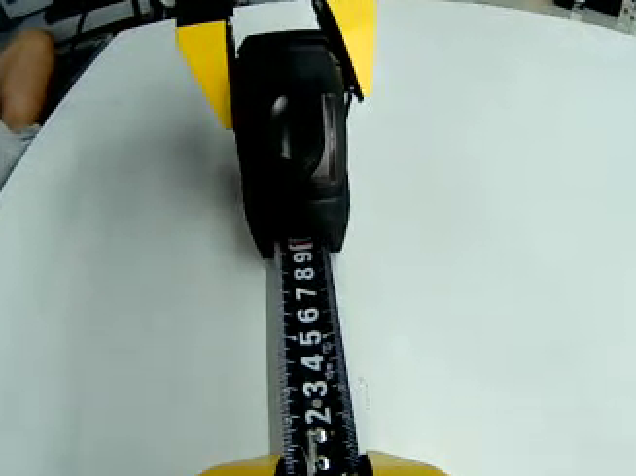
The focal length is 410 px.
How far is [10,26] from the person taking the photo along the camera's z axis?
95.8cm

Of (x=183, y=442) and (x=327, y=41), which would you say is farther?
(x=327, y=41)

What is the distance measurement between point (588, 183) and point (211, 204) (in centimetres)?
23.2

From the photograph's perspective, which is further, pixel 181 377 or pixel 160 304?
pixel 160 304

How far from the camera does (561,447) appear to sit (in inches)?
4.86

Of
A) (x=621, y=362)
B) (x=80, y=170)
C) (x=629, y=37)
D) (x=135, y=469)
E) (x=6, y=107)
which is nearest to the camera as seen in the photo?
(x=135, y=469)

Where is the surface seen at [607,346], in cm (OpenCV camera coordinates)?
(13.3, 4.7, 15.1)

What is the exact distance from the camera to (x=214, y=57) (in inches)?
5.96

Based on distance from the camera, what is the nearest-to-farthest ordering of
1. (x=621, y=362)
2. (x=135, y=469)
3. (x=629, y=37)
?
1. (x=135, y=469)
2. (x=621, y=362)
3. (x=629, y=37)

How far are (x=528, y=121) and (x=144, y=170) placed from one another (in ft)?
0.880

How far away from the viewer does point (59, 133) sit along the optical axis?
285mm

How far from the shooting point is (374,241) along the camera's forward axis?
0.194 metres

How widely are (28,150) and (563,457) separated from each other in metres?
0.397

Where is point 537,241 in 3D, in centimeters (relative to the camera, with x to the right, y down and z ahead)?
(11.3, 0.1, 19.3)

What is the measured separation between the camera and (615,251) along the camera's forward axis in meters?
0.187

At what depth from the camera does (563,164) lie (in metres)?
0.238

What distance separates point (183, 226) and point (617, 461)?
230 mm

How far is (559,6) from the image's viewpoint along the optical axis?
336.3 cm

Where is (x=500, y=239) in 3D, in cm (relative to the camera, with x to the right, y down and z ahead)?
(9.2, 0.0, 19.3)

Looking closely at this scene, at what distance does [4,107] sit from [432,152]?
2.861ft

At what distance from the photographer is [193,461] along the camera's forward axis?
5.01 inches

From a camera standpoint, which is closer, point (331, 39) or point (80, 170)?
point (331, 39)
